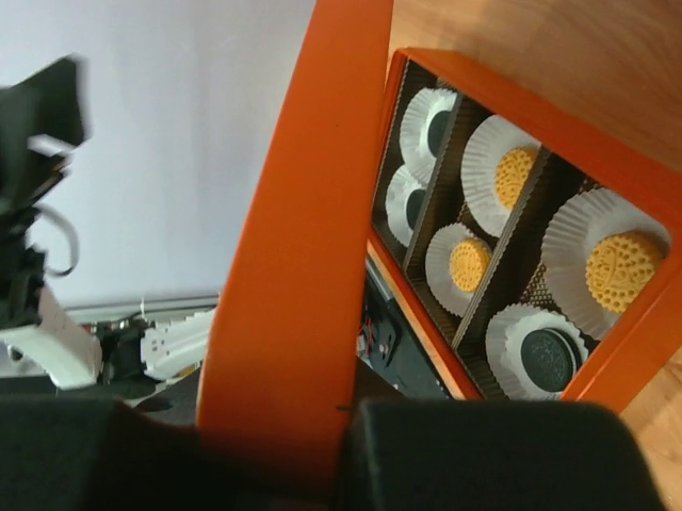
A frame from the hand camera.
(1) So how far is point column 159, row 205 from point column 77, row 169 (centimeters)?
Solution: 14.5 centimetres
(2) How far are point column 62, row 157 and point column 1, row 375 from each other (centimeters)?
Solution: 67.0 centimetres
(3) Who's closer to the camera, point column 130, row 342 or point column 610, row 110?
Solution: point column 610, row 110
(4) Quick sanity check: point column 159, row 205 more than 40 centimetres out from the camera? (Y/N)
Solution: Y
